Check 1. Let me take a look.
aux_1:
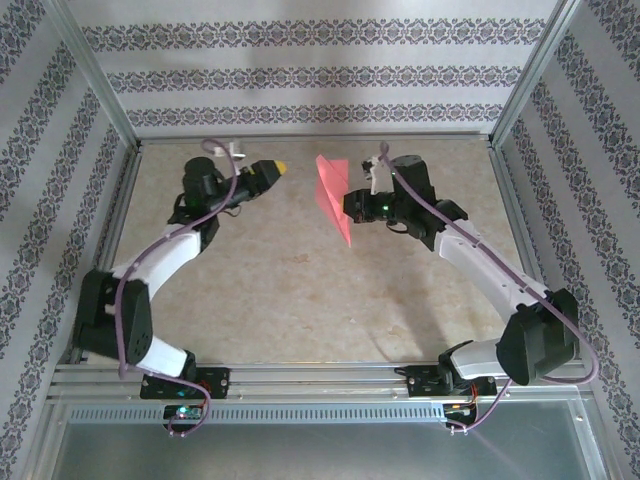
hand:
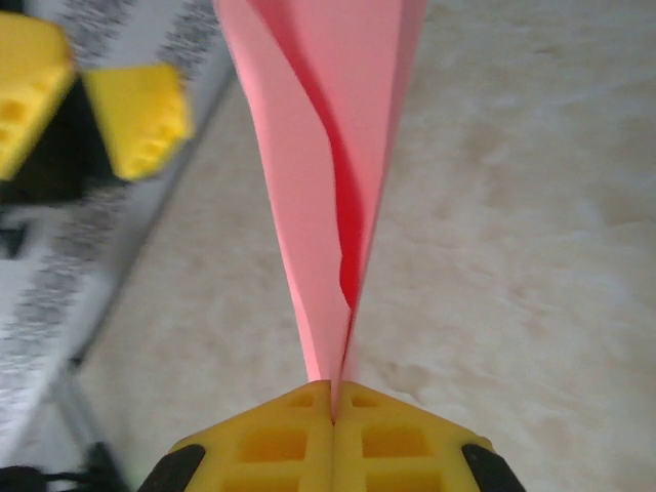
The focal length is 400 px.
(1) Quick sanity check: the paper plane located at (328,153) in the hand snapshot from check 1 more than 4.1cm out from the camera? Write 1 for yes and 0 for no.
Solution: 1
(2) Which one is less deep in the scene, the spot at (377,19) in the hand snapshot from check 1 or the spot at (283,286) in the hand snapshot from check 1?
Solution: the spot at (377,19) in the hand snapshot from check 1
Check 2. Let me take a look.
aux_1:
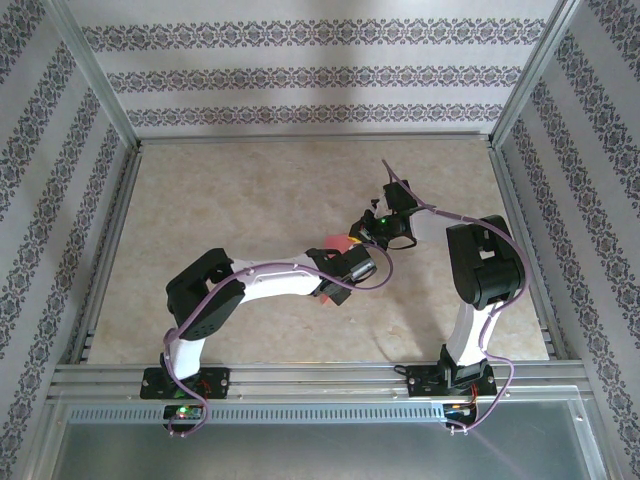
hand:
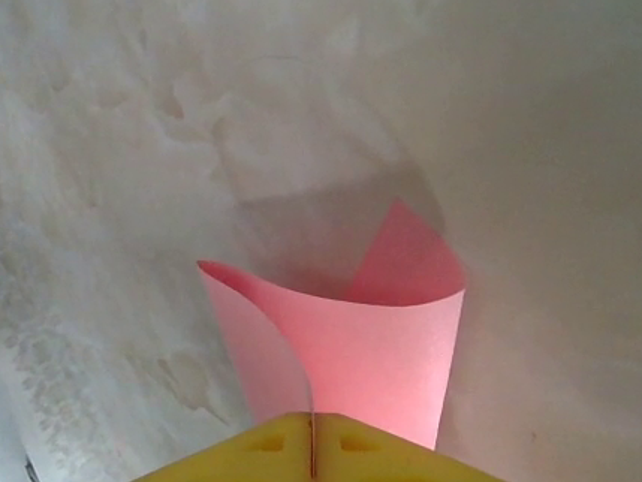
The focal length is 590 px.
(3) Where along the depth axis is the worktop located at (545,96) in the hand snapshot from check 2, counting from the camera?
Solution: about 8.1cm
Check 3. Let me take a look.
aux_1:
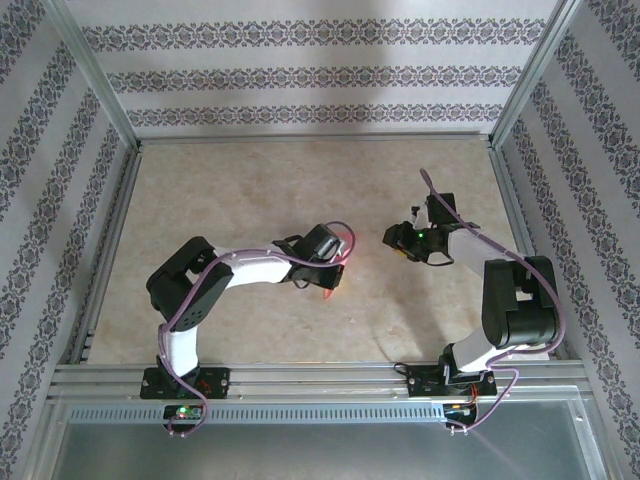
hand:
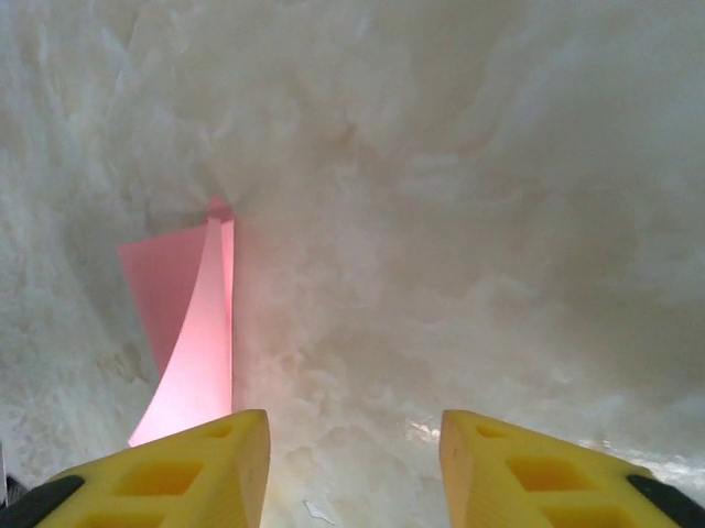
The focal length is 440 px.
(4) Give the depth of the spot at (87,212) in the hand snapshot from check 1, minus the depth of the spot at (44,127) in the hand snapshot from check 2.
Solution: 42.4cm
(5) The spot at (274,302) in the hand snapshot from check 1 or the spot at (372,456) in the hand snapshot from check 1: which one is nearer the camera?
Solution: the spot at (372,456) in the hand snapshot from check 1
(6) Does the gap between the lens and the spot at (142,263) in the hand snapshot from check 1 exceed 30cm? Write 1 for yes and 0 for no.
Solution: 1
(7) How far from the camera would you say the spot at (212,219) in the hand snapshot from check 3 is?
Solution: about 19.0cm
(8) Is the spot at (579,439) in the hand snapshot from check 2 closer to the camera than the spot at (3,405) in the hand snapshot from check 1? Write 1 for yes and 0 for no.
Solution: 1
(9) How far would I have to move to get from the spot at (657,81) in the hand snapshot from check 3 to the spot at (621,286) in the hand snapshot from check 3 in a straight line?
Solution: about 4.4cm
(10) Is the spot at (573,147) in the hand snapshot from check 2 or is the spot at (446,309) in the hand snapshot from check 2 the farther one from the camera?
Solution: the spot at (446,309) in the hand snapshot from check 2
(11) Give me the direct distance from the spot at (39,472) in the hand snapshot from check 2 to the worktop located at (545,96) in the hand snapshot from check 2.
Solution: about 73.1cm
